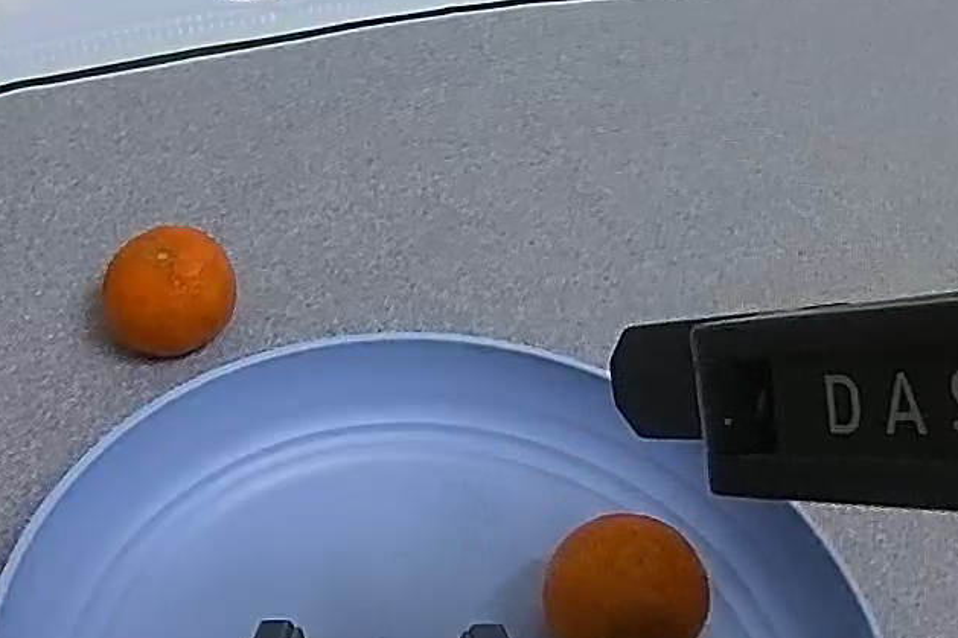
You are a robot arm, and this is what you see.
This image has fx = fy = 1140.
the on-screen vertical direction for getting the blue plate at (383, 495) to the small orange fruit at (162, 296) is up
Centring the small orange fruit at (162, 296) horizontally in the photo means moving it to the right.
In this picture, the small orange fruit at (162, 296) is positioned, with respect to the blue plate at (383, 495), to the left.
